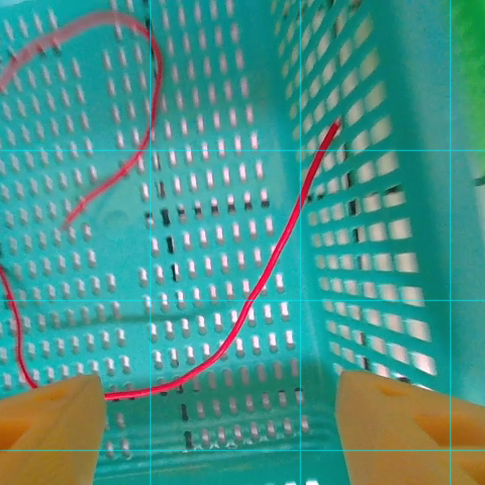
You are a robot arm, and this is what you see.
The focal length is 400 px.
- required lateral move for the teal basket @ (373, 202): right
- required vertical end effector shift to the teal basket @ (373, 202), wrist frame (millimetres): 25 up
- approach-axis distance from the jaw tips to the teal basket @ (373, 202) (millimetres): 60
